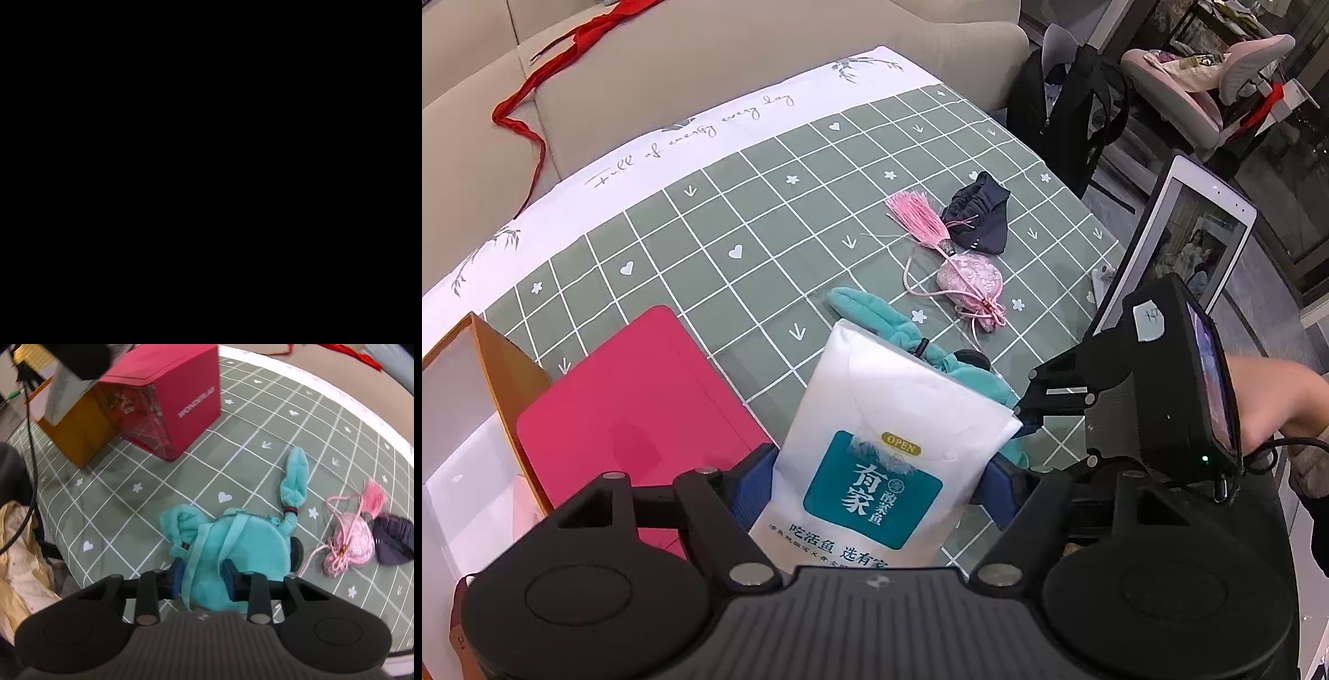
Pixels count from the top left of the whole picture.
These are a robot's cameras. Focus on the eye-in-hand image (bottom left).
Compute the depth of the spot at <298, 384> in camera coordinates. 11 inches
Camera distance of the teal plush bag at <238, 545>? 6 inches
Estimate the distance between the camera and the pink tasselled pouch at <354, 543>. 6 inches
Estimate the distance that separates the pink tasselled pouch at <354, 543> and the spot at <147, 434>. 10 inches
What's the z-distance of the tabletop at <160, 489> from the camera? 9 inches
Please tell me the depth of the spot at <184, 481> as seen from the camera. 9 inches
